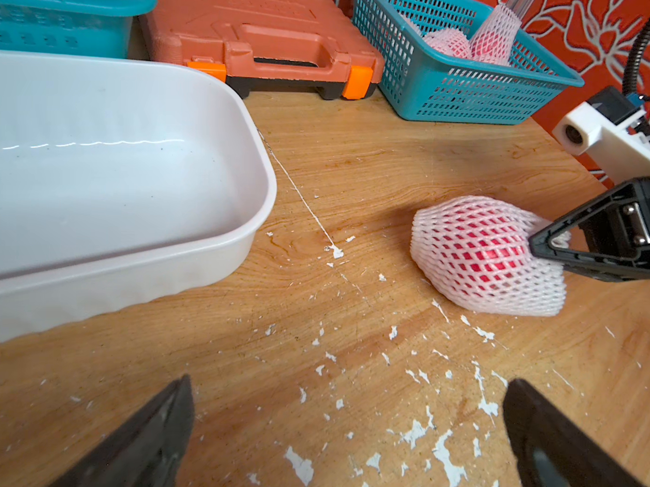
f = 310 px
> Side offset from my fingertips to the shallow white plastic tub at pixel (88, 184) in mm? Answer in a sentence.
The off-center distance of the shallow white plastic tub from the gripper centerline is 190 millimeters left.
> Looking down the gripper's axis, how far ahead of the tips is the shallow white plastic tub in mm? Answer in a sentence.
Measured along the approach axis, the fingertips are short of the shallow white plastic tub by 151 millimeters.
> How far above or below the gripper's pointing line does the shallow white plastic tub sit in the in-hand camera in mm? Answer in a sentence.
Seen from the wrist camera, the shallow white plastic tub sits off the gripper axis vertically, at 5 millimeters up.
